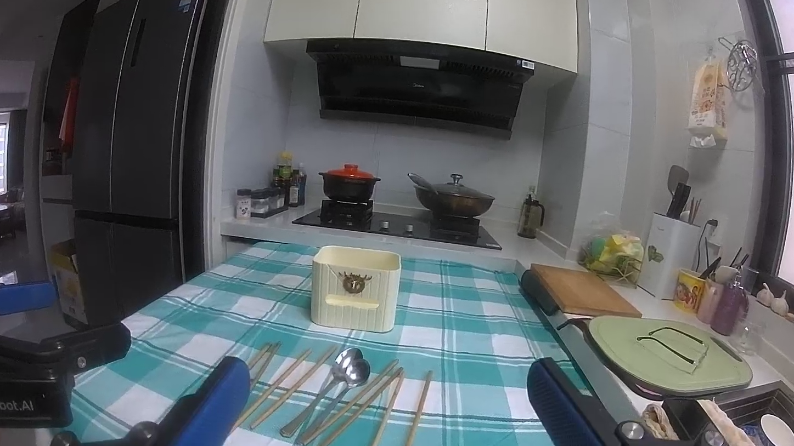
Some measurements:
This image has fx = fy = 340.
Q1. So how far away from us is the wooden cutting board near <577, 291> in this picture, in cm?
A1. around 70.1 centimeters

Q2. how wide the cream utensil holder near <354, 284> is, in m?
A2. around 0.152 meters

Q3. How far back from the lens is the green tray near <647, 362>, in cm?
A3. around 39.8 centimeters

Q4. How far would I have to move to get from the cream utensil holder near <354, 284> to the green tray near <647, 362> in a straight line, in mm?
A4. around 516 millimeters

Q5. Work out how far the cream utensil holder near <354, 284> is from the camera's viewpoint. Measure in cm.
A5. around 58.0 centimeters

